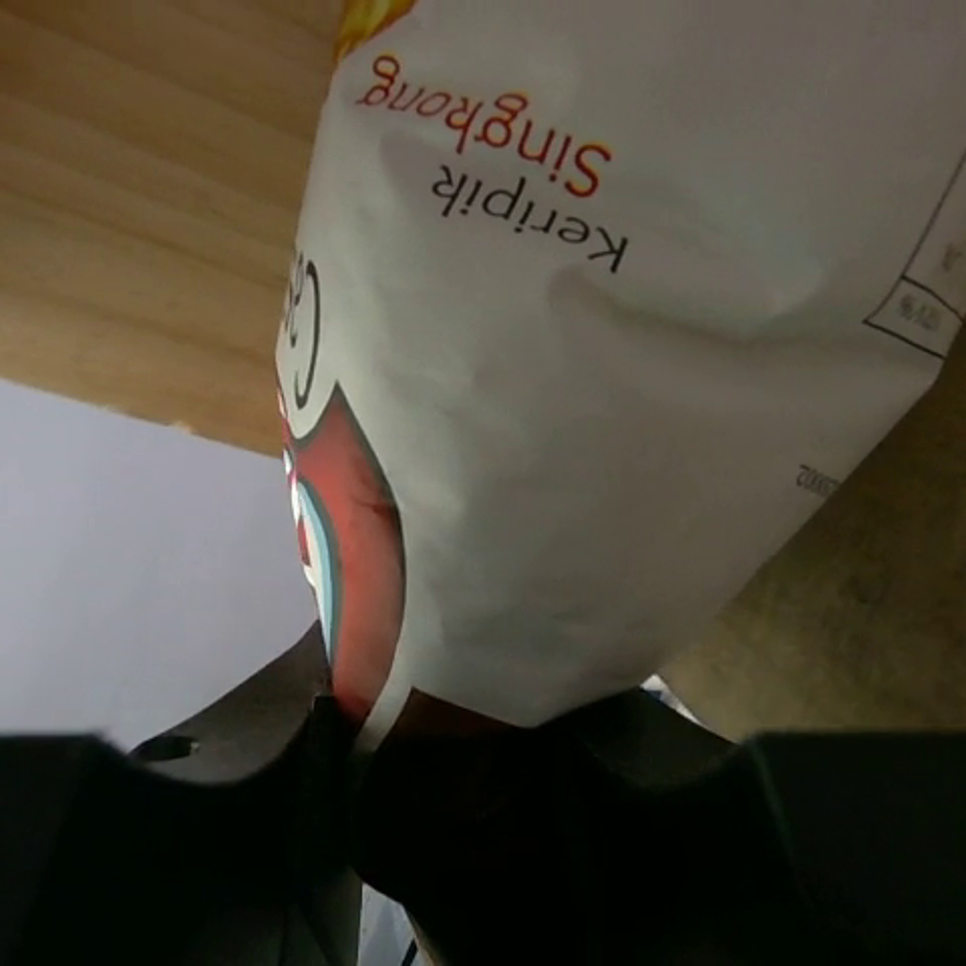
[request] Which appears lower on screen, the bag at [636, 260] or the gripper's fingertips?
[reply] The gripper's fingertips.
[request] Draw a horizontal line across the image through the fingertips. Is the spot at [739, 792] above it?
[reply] No.
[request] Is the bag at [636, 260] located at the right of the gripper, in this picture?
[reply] Yes.
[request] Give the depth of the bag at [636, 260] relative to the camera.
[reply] 7.3 centimeters.
